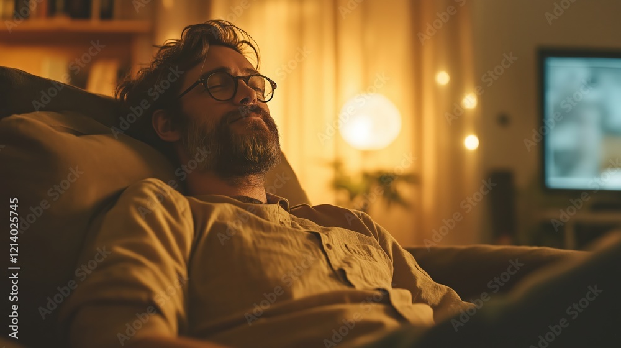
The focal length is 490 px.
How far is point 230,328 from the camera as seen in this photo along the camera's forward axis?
785mm

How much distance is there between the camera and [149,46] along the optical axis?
10.1ft

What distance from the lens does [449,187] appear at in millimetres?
3271

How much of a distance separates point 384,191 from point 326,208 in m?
1.91

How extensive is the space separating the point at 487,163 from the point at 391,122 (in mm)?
918

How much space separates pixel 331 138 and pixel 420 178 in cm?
65

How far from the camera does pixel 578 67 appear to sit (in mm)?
3371

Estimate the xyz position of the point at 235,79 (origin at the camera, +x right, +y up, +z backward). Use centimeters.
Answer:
(-20, 25, -129)

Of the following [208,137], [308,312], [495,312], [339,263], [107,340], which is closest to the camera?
[495,312]

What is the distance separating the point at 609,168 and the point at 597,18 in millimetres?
1128

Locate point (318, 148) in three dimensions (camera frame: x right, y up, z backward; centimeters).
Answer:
(6, 17, -324)

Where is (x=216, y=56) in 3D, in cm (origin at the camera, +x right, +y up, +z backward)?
(-26, 33, -135)

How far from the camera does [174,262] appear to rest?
777 mm

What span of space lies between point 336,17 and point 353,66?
1.19ft

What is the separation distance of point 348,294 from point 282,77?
8.32ft

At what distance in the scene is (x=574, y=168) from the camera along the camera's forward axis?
11.0 ft

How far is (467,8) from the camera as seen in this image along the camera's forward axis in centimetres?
330

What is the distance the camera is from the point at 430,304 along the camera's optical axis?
1.06m

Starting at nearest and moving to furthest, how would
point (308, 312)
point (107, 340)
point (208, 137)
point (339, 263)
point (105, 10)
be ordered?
point (107, 340), point (308, 312), point (339, 263), point (208, 137), point (105, 10)

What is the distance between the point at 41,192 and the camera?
82 centimetres

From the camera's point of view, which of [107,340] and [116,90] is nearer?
[107,340]

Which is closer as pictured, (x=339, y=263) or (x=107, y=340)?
(x=107, y=340)

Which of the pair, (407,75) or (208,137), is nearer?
(208,137)
